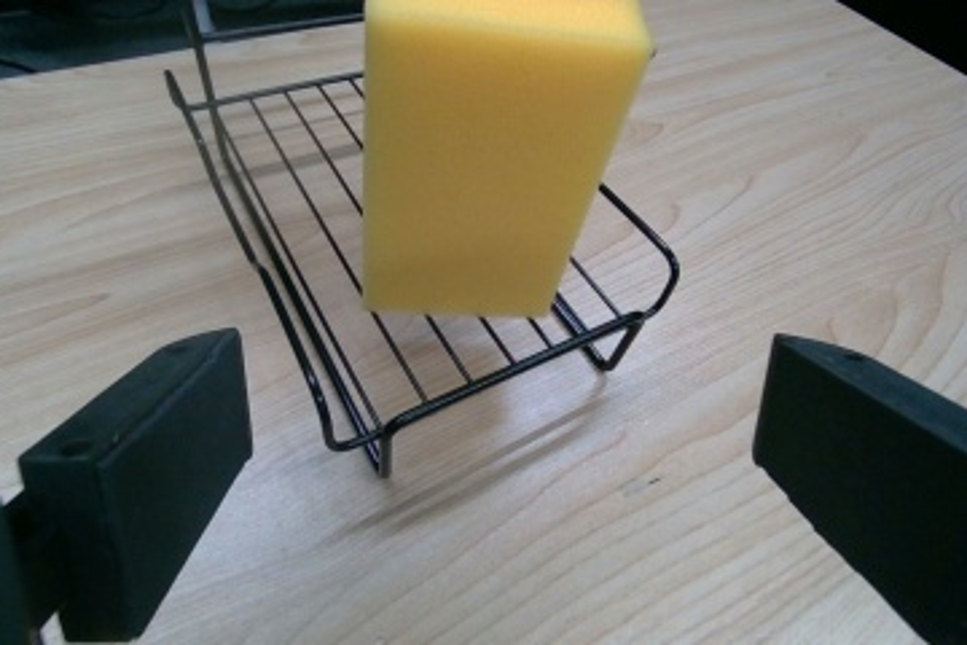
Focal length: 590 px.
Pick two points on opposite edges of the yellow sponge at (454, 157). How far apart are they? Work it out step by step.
Actual size ≈ 6.7 cm
Edges: (366, 157), (608, 157)
Size in pixels = 608 − 366 = 242 px
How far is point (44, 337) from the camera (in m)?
0.23
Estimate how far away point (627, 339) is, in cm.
23.2
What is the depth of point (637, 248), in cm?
30.2
